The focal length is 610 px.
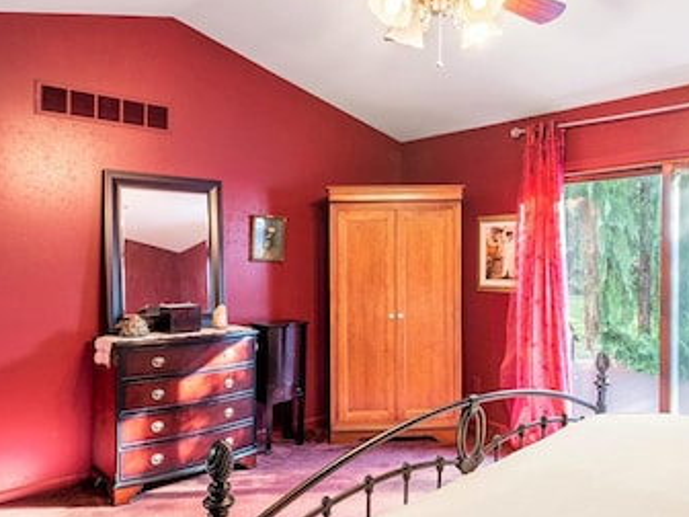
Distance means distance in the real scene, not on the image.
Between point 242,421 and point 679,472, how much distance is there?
276 centimetres

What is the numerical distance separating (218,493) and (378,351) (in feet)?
9.76

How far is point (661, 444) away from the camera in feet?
5.53

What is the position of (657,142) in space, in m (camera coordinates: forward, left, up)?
(3.44, -1.85, 0.68)

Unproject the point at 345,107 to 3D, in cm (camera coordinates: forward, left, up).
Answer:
(474, -2, 118)

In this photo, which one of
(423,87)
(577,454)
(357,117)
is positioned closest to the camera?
(577,454)

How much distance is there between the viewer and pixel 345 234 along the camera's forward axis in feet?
14.1

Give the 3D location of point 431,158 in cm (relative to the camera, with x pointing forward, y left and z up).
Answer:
(487, -72, 81)

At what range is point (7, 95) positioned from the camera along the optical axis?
337 cm

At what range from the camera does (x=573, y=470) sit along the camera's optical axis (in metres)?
1.48

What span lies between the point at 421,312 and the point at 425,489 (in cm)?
126

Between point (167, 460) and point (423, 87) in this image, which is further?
point (423, 87)

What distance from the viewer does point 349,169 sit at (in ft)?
16.0

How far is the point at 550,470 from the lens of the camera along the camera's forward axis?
1.49 metres

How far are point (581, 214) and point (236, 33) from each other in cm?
253

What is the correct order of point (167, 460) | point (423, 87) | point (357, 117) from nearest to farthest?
point (167, 460) → point (423, 87) → point (357, 117)

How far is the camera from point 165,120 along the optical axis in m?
3.92

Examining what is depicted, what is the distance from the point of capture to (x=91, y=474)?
3.65 meters

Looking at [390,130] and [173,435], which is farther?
[390,130]

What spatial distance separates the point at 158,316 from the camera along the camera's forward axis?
3.79m

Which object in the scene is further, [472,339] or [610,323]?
[472,339]

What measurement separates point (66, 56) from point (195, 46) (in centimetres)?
81

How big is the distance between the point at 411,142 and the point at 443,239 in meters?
1.19
